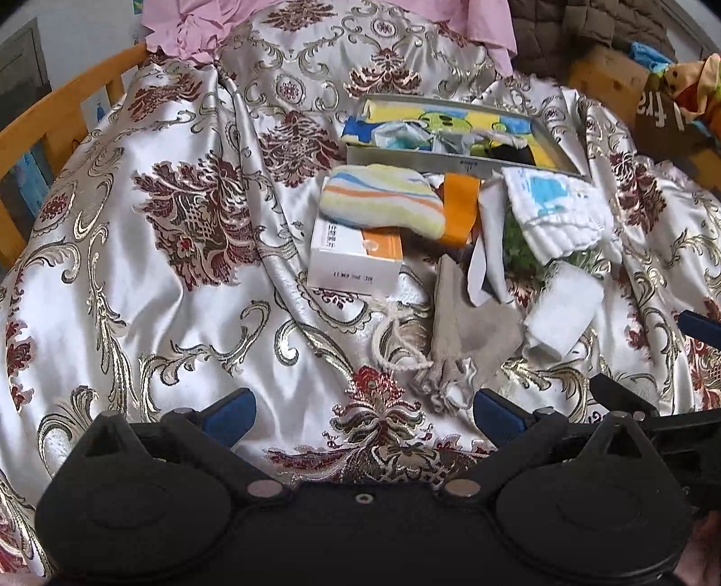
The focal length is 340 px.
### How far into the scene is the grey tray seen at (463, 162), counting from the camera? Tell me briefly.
41.4cm.

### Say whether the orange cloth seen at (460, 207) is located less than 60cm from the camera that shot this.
Yes.

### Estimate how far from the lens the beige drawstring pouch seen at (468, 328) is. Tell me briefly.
Around 26.9cm.

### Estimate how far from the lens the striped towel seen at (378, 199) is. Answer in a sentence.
I'd say 28.6cm.

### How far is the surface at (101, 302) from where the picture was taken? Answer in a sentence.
It's 20.1cm away.

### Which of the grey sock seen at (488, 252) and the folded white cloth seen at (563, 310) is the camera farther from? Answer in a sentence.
I think the grey sock.

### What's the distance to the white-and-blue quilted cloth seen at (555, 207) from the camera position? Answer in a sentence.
The depth is 27.3cm.

